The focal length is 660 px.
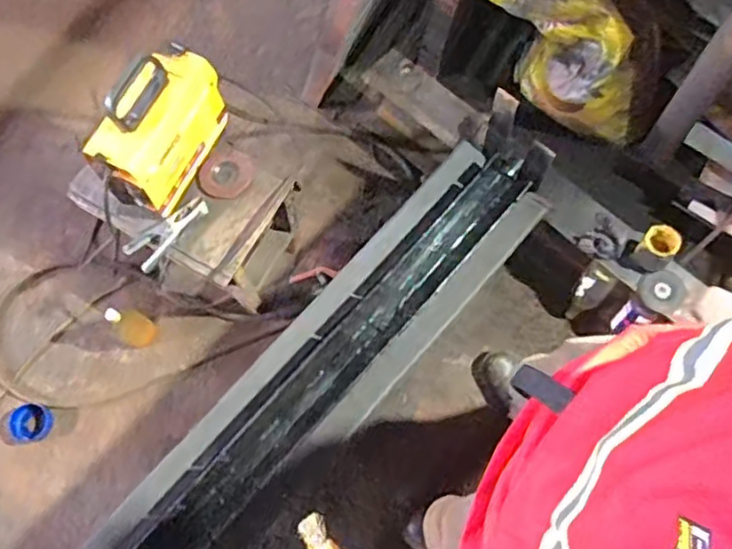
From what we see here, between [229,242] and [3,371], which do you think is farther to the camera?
[3,371]

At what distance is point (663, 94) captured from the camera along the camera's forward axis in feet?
4.72

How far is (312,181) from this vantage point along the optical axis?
160.9cm

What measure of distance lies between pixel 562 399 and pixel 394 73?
3.511 ft

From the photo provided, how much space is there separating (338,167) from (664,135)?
736 millimetres

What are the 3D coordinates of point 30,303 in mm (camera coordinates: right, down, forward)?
(-767, 66, 1509)

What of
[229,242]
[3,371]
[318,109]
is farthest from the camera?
[318,109]

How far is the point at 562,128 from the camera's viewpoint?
1.57 meters

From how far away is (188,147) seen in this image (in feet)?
4.03

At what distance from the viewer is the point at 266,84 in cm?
170.2

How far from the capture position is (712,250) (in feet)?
4.84

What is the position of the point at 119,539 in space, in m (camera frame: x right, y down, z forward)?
(-0.418, 0.449, 1.118)

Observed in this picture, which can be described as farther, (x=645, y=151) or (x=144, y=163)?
(x=645, y=151)

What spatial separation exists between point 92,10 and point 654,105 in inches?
57.86

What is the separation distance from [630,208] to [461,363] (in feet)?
1.90

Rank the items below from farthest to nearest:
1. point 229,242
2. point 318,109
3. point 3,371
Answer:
point 318,109 → point 3,371 → point 229,242

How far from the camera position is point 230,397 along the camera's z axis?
1.21 meters

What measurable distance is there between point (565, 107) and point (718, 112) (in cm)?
30.8

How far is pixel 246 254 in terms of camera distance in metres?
1.24

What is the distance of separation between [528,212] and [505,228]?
53 mm

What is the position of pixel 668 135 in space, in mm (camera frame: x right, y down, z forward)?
(652, -299, 1421)

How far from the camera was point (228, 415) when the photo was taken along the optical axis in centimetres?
119.4

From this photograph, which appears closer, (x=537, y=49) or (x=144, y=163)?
(x=144, y=163)
